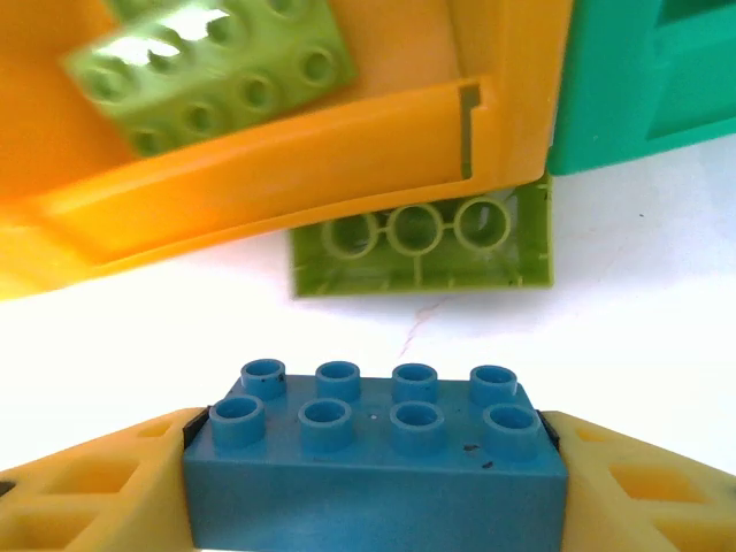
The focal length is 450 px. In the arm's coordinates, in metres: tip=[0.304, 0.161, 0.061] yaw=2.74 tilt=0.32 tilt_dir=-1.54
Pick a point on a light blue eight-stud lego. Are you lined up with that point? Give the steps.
Light blue eight-stud lego: pixel (374, 454)
Spot straight below the gripper: (372, 437)
Offset right in the picture ~ 0.003 m
Offset up in the picture ~ 0.009 m, ignoring height (the point only appears below the landing spot because of the viewpoint)
Picture right, in the arm's axes = (cos(yaw), sin(yaw)) = (cos(2.74), sin(2.74)) = (-0.920, 0.391)
Picture up, in the arm's axes = (-sin(yaw), cos(yaw)) = (-0.391, -0.920)
Move = offset right * picture right + offset up * picture up = 0.003 * (-0.920, 0.391) + 0.009 * (-0.391, -0.920) = (-0.006, -0.007) m
New position = tip + move = (0.304, 0.161) + (-0.006, -0.007) = (0.298, 0.154) m
Length of the move = sqrt((-0.006)**2 + (-0.007)**2) = 0.009 m
Lined up (within 0.02 m)? 0.009 < 0.02, so yes
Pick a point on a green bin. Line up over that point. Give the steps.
Green bin: pixel (644, 104)
Spot straight below the gripper: (372, 437)
Offset right in the picture ~ 0.047 m
Offset up in the picture ~ 0.066 m
Picture right, in the arm's axes = (cos(yaw), sin(yaw)) = (cos(2.74), sin(2.74)) = (-0.920, 0.391)
Picture up, in the arm's axes = (-sin(yaw), cos(yaw)) = (-0.391, -0.920)
Move = offset right * picture right + offset up * picture up = 0.047 * (-0.920, 0.391) + 0.066 * (-0.391, -0.920) = (-0.069, -0.042) m
New position = tip + move = (0.304, 0.161) + (-0.069, -0.042) = (0.235, 0.119) m
Length of the move = sqrt((-0.069)**2 + (-0.042)**2) = 0.081 m
Lined up before moving (within 0.02 m)? 0.081 >= 0.02, so no
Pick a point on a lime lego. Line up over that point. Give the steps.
Lime lego: pixel (420, 244)
Spot straight below the gripper: (372, 437)
Offset right in the picture ~ 0.009 m
Offset up in the picture ~ 0.038 m
Picture right, in the arm's axes = (cos(yaw), sin(yaw)) = (cos(2.74), sin(2.74)) = (-0.920, 0.391)
Picture up, in the arm's axes = (-sin(yaw), cos(yaw)) = (-0.391, -0.920)
Move = offset right * picture right + offset up * picture up = 0.009 * (-0.920, 0.391) + 0.038 * (-0.391, -0.920) = (-0.023, -0.031) m
New position = tip + move = (0.304, 0.161) + (-0.023, -0.031) = (0.281, 0.130) m
Length of the move = sqrt((-0.023)**2 + (-0.031)**2) = 0.039 m
Lined up before moving (within 0.02 m)? 0.039 >= 0.02, so no
